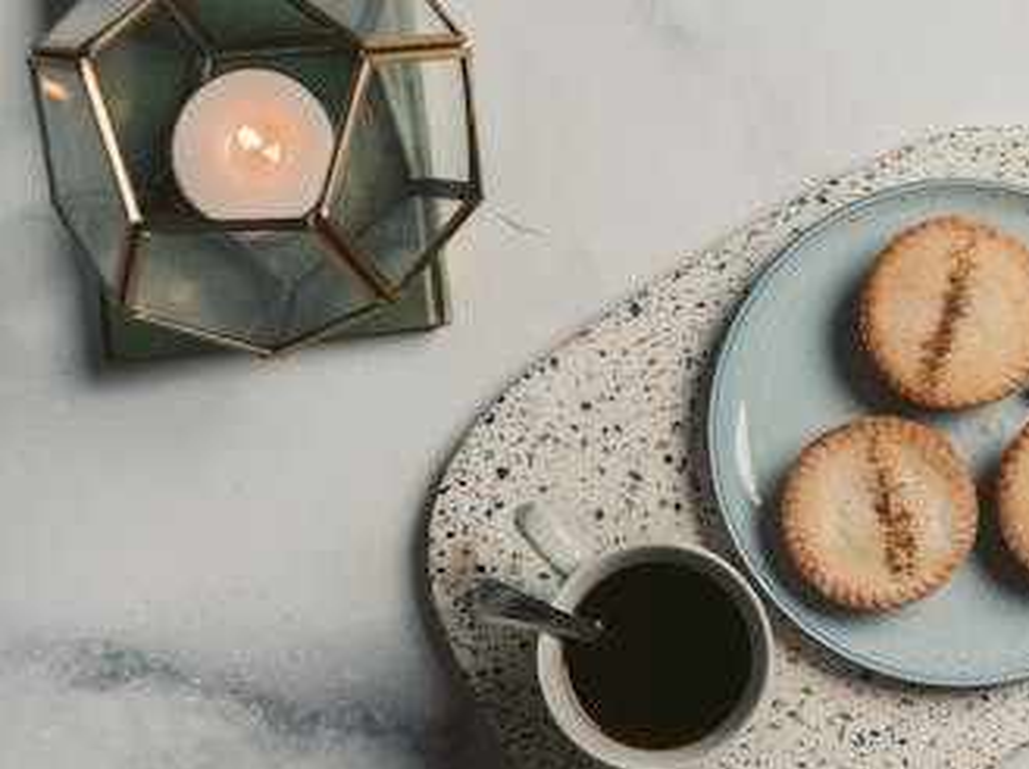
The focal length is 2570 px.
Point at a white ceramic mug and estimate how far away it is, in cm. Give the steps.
Location: (580, 589)
Edge pixels: (527, 504), (720, 748)
Apparent size = sqrt((720 - 527)^2 + (748 - 504)^2) = 311 px
Real size ≈ 10.2 cm
Depth = focal length * real size / apparent size = 2570 * 10.2 / 311 = 84.3 cm
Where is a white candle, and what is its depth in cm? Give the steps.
Location: (251, 148)
Edge pixels: (173, 160), (333, 135)
Apparent size = sqrt((333 - 173)^2 + (160 - 135)^2) = 162 px
Real size ≈ 5.3 cm
Depth = focal length * real size / apparent size = 2570 * 5.3 / 162 = 84.1 cm
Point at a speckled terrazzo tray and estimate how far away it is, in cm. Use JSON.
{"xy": [661, 486], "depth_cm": 89.6}
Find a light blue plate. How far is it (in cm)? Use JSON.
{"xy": [839, 382], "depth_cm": 89.2}
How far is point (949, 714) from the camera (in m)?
0.900
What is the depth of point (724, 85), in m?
0.916
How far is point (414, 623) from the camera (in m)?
0.906
